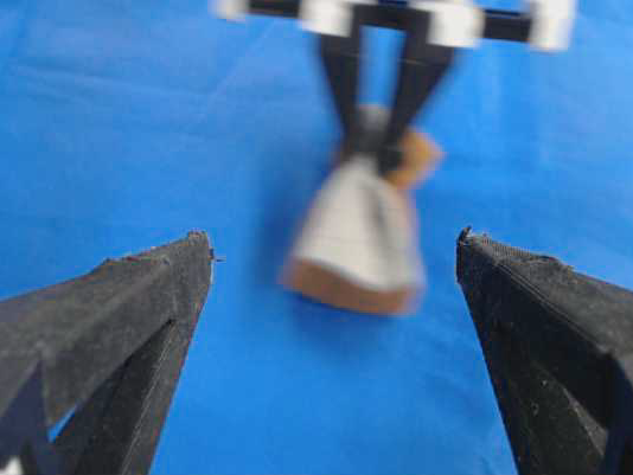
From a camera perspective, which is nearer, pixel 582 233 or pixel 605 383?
pixel 605 383

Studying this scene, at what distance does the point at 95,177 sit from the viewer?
38.6 cm

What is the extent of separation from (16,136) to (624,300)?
0.353 metres

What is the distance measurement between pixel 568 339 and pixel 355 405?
0.237 m

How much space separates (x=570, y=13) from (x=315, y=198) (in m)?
0.221

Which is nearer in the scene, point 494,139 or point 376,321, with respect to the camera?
point 376,321

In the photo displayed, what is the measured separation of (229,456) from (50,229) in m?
0.143

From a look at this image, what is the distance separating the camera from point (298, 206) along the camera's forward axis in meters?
0.386

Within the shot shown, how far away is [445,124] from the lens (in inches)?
16.55

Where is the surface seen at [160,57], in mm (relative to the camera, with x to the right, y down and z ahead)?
(-89, -103, 430)

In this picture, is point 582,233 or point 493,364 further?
point 582,233

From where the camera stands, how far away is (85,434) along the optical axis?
12.9 cm

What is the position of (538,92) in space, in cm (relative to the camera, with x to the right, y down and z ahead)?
(13.0, -8.5, 43.8)

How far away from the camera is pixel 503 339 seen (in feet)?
0.460

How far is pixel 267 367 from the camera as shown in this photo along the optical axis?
340 millimetres

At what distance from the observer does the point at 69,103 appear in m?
0.408

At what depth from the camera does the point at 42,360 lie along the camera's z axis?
9.4cm

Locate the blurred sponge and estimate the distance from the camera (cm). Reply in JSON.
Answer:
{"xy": [358, 233], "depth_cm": 32.2}
